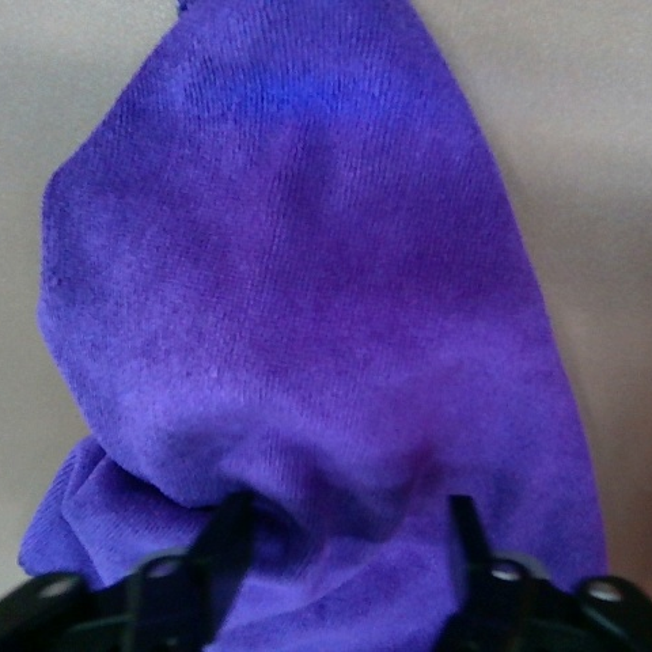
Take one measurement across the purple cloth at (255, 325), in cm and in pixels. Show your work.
Real size ≈ 12.8 cm
Opposite edges: (41, 325), (549, 325)
Size in the image = 549 - 41 = 508 px
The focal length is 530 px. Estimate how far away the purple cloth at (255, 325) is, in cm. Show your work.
Distance from the camera = focal length * real size / size in the image = 530 * 12.8 / 508 = 13.4 cm
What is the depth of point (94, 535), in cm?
15.2
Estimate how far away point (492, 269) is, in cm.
12.7
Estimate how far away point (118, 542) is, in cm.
15.1
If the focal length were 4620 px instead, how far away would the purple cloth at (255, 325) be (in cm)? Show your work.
Distance from the camera = focal length * real size / size in the image = 4620 * 12.8 / 508 = 116.4 cm
